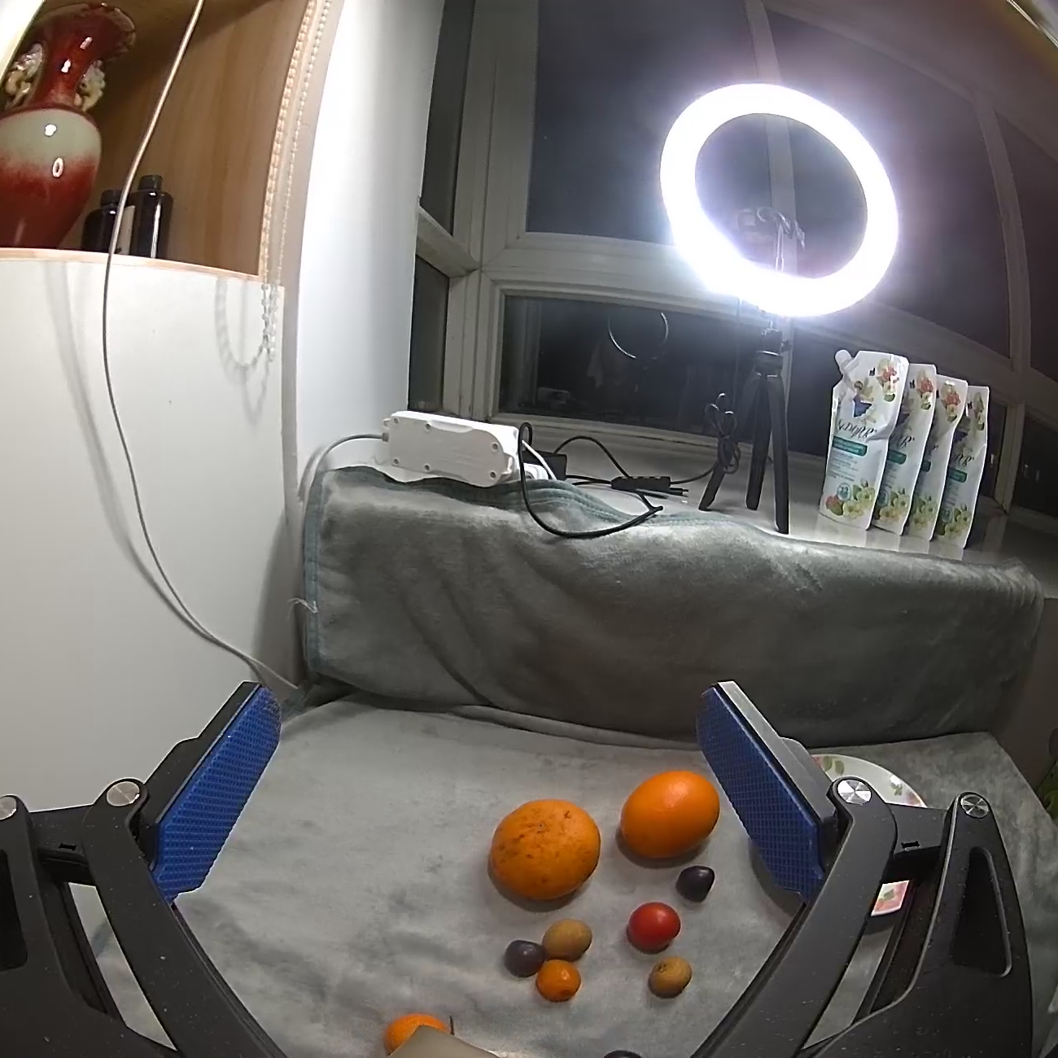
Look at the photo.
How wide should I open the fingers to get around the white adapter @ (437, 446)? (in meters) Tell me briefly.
Measured across, the white adapter @ (437, 446) comes to 0.054 meters.
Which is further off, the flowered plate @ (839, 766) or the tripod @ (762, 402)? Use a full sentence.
Comparing the flowered plate @ (839, 766) with the tripod @ (762, 402), the object at greater depth is the tripod.
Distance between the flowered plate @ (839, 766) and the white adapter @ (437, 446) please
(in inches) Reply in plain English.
Straight-line distance, the flowered plate @ (839, 766) to the white adapter @ (437, 446): 18.7 inches.
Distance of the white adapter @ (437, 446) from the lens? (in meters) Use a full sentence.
In camera coordinates, the white adapter @ (437, 446) has a depth of 0.441 meters.
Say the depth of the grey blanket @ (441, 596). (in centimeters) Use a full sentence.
The grey blanket @ (441, 596) has a depth from the camera of 43.6 centimeters.
